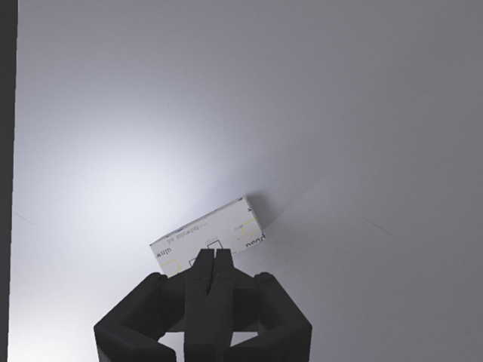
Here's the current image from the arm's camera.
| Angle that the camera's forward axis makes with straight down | 1 deg |
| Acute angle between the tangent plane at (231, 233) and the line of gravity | 90 deg |
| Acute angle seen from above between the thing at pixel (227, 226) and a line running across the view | 27 deg |
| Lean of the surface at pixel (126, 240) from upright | 90 deg |
